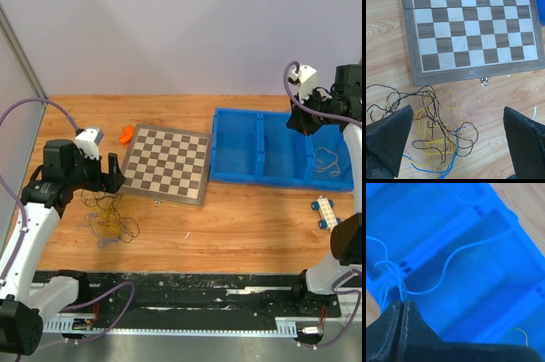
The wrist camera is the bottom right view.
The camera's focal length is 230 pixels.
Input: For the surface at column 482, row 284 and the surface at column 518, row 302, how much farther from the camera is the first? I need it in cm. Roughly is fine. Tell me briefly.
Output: 10 cm farther.
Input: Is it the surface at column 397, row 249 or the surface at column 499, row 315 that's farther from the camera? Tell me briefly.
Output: The surface at column 397, row 249, it's more distant.
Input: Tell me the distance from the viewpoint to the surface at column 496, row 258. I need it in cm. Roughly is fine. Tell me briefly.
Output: Approximately 47 cm.
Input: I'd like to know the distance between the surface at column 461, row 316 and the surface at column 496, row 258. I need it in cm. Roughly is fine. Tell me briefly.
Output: Straight line: 13 cm.
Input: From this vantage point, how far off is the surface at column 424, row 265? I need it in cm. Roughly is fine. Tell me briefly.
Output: The depth is 43 cm.
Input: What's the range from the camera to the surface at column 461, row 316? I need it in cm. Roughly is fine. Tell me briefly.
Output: Close to 45 cm.
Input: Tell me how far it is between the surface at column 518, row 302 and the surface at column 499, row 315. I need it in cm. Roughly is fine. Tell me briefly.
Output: Just about 3 cm.
